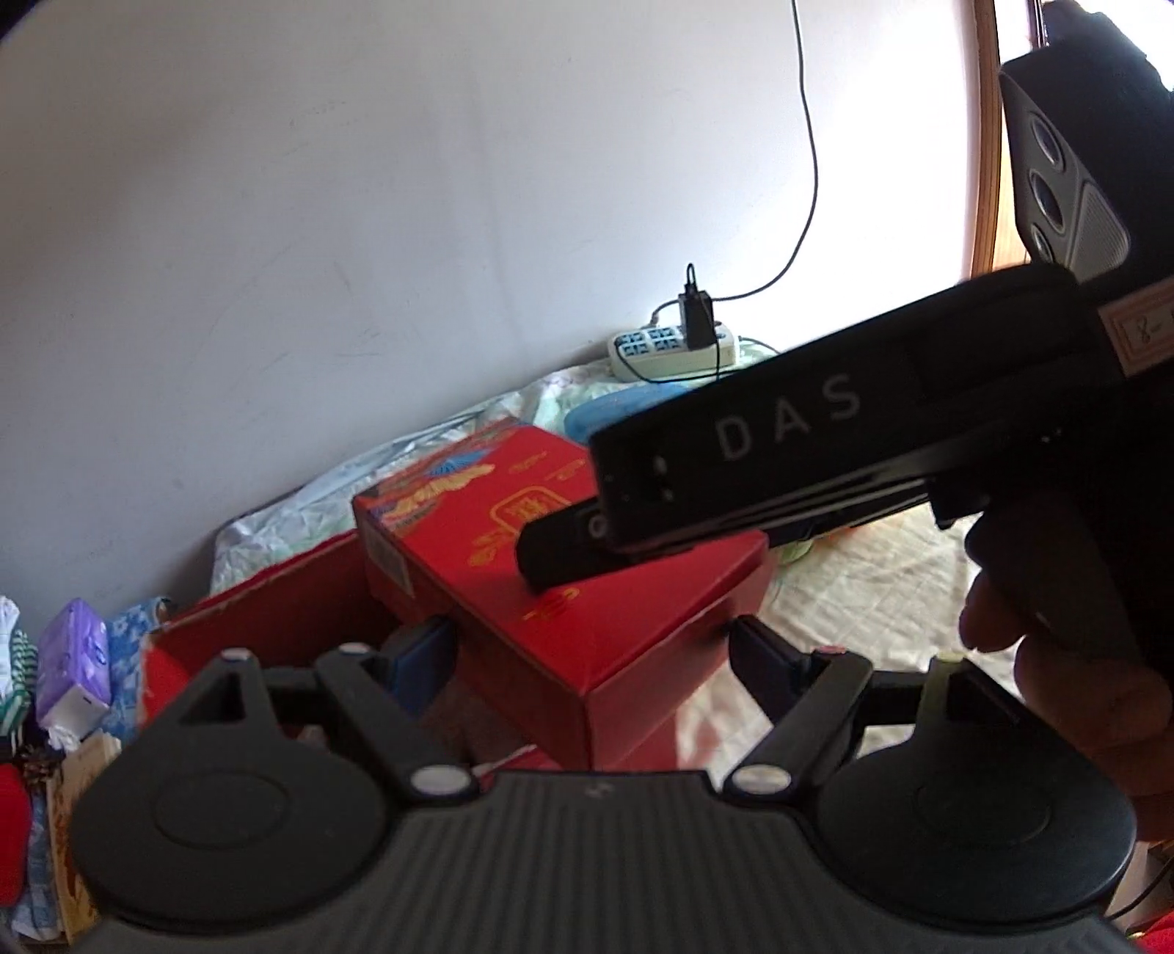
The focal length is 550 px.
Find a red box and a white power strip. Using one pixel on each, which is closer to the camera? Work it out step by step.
Red box: pixel (588, 664), depth ≈ 11.1 cm
White power strip: pixel (646, 352), depth ≈ 69.0 cm
Compare the depths: 11.1 < 69.0
Closer to the camera: red box
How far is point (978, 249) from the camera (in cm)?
110.4
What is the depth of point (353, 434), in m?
0.637
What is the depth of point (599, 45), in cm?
51.6
